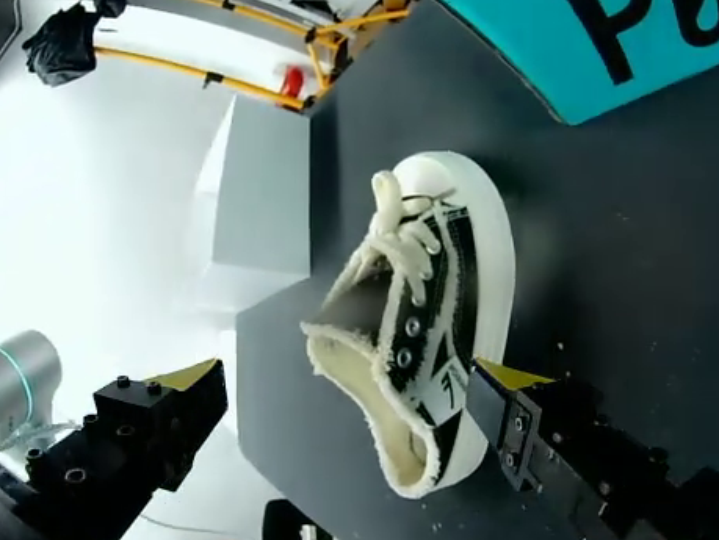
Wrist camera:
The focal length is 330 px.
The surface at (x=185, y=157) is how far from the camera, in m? 1.572m
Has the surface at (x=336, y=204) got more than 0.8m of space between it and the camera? no
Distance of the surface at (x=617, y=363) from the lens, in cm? 14.3cm
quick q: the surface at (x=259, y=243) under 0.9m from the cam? yes
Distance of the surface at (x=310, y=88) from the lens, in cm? 213.3cm
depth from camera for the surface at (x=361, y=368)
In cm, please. 22.9cm
